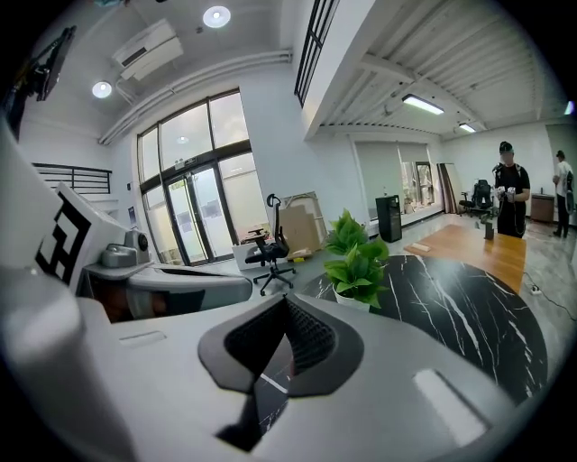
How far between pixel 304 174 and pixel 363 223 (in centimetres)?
185.5

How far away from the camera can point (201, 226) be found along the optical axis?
3110mm

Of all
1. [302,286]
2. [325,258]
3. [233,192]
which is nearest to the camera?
[302,286]

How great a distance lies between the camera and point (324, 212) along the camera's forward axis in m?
2.960

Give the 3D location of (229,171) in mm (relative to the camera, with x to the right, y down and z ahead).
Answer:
(-1399, -1387, 2962)

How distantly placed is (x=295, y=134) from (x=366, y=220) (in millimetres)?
2626

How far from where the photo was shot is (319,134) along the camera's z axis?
8.913 feet

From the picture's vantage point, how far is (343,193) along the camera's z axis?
2.964 m

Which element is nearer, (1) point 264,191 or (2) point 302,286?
(2) point 302,286

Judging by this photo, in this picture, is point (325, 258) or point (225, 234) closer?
point (325, 258)

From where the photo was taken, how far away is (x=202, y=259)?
10.705 ft

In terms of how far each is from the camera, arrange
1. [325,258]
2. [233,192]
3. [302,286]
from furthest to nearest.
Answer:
[233,192] > [325,258] > [302,286]

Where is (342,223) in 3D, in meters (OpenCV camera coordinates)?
(0.160, -0.020, 0.389)

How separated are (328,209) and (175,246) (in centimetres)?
412.8

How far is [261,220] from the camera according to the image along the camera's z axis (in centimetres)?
317.8

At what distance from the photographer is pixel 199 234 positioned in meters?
3.133

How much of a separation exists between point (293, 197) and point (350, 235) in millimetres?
2587

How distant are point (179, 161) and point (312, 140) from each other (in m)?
3.315

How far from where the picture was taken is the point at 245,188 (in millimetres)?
3047

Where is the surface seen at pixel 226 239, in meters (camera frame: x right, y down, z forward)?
(-1.533, 0.237, 3.230)

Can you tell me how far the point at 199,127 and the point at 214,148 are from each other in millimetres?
809

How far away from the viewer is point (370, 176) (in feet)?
10.088

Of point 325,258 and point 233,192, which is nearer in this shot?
point 325,258
